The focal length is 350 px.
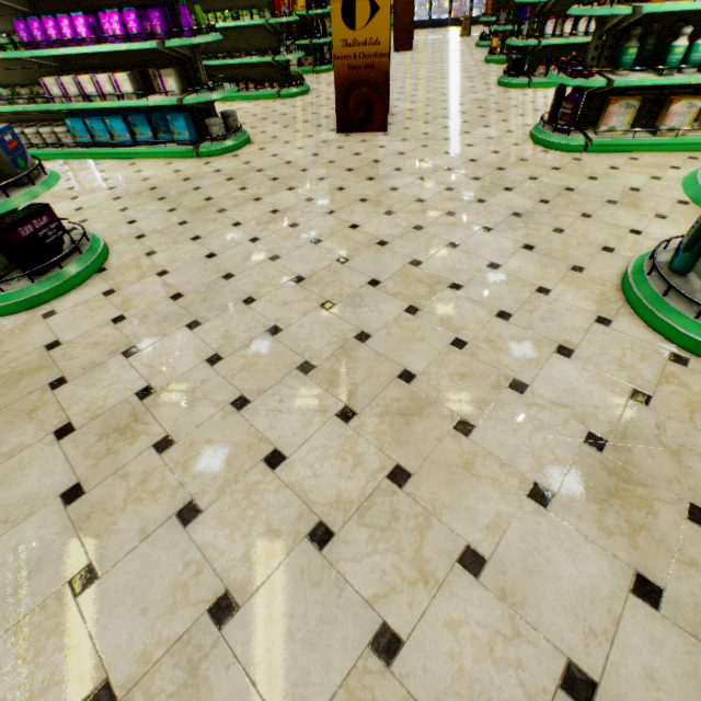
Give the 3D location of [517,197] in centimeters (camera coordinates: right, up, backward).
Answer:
(176, 161, -370)

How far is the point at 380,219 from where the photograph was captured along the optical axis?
140 inches

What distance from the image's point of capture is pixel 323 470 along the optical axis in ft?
5.63

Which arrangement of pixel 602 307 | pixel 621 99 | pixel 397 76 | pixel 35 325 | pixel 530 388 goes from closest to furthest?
1. pixel 530 388
2. pixel 602 307
3. pixel 35 325
4. pixel 621 99
5. pixel 397 76

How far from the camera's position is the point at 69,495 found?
67.3 inches

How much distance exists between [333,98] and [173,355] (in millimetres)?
7944

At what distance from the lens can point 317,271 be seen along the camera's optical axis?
2961 mm

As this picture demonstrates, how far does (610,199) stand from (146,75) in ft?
20.5

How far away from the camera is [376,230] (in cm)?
339

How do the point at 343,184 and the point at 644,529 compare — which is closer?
the point at 644,529

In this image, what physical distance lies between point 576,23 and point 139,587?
10367 mm

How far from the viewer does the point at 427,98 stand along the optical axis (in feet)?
23.8

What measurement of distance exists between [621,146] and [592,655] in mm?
5422

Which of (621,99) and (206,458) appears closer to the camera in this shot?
(206,458)

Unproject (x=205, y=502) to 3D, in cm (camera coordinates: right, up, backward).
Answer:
(-68, -71, -164)

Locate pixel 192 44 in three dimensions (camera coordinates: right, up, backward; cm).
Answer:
(-218, 421, -482)

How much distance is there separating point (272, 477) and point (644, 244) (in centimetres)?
343

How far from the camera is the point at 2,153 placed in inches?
99.8

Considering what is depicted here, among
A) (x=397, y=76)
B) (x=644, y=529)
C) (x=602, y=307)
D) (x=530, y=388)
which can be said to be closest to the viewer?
(x=644, y=529)

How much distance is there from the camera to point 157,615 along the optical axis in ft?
4.43

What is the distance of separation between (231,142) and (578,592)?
21.0ft

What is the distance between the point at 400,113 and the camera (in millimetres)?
6504

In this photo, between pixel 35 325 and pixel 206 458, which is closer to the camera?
pixel 206 458
